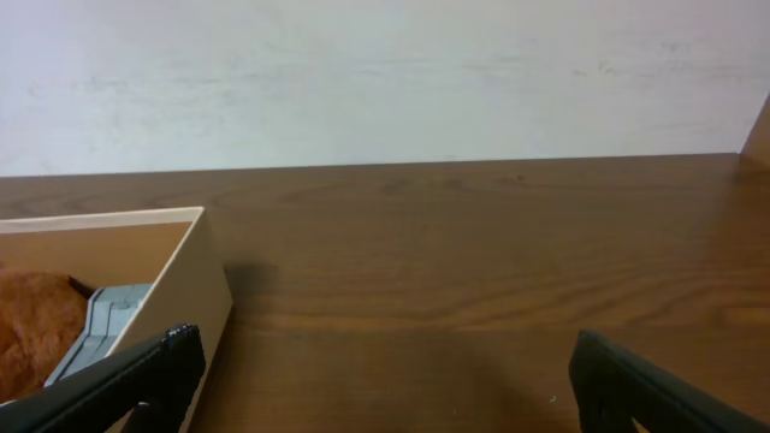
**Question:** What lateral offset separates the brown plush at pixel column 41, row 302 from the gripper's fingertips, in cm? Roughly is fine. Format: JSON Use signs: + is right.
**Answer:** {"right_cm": -22}

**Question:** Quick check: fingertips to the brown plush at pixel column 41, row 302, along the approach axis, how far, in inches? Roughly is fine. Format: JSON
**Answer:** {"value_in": 5}

